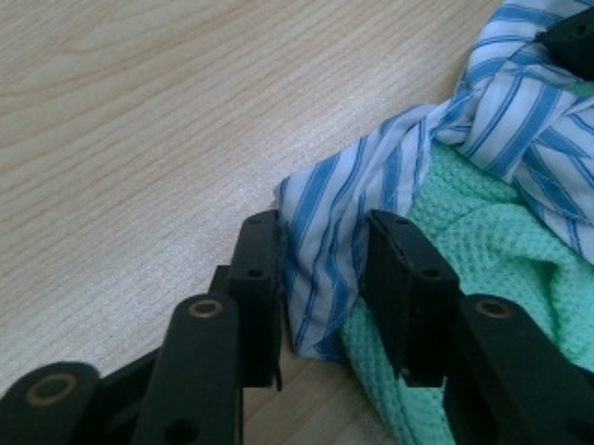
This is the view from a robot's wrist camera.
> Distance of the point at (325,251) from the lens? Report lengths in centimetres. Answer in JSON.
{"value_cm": 9.0}
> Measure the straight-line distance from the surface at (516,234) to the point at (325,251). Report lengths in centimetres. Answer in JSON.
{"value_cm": 4.5}
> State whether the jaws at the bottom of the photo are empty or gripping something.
Gripping something
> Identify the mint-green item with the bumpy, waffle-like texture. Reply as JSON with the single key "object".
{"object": "cloth"}
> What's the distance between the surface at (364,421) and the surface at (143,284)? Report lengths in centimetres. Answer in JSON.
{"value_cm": 6.9}
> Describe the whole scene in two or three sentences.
A black two-fingered gripper holds the end of a blue-and-white striped cloth over a light wood-grain surface. The striped cloth is twisted and knotted, and a mint-green textured cloth lies crumpled beside it. Part of another black object shows at the top right.
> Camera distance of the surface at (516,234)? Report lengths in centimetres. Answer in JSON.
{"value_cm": 9.4}
